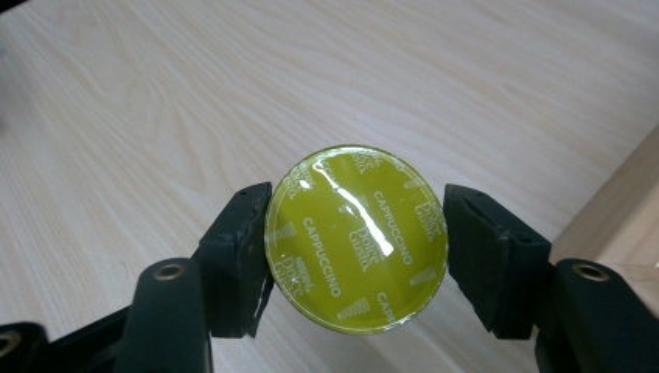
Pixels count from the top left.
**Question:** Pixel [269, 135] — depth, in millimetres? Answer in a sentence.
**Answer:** The estimated depth of pixel [269, 135] from the camera is 221 mm.

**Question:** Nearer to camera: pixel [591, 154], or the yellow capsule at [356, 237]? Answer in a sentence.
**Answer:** The nearer to the camera, of pixel [591, 154] and the yellow capsule at [356, 237], is the yellow capsule at [356, 237].

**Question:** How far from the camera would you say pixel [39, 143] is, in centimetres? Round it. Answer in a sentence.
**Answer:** The range from the camera to pixel [39, 143] is 24 cm.

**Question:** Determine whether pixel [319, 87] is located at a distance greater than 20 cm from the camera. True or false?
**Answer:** True.

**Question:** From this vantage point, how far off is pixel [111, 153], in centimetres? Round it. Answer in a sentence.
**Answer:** Pixel [111, 153] appears at a camera distance of 23 cm.

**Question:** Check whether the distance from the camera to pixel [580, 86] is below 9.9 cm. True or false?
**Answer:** False.

